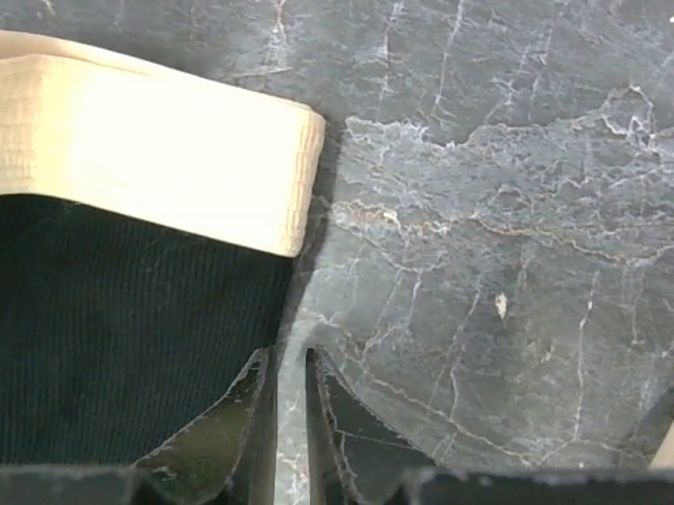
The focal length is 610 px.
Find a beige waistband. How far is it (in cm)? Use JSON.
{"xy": [2, 112], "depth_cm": 13.6}
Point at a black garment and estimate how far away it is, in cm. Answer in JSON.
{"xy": [6, 328], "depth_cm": 17.4}
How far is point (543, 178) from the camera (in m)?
0.146
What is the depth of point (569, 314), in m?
0.149
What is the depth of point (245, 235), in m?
0.154
